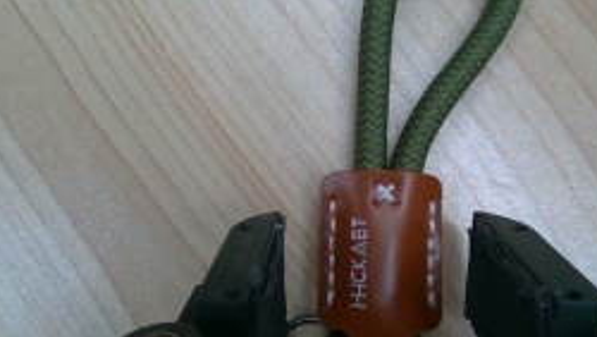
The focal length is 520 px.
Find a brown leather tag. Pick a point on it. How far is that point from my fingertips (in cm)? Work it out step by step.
Where the fingertips would meet: pixel (374, 254), depth ≈ 11.2 cm
Brown leather tag: pixel (378, 288), depth ≈ 10.3 cm
Forward = object depth − fingertip depth = 10.3 − 11.2 = -0.9 cm
Right of the fingertips ≈ 0.0 cm
Down from the fingertips ≈ 0.6 cm
Distance = √(forward² + right² + down²) = √((-0.9)² + 0.0² + 0.6²) = 1.1 cm
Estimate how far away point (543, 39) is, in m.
0.12
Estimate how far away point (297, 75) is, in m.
0.12
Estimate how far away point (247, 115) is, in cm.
11.8
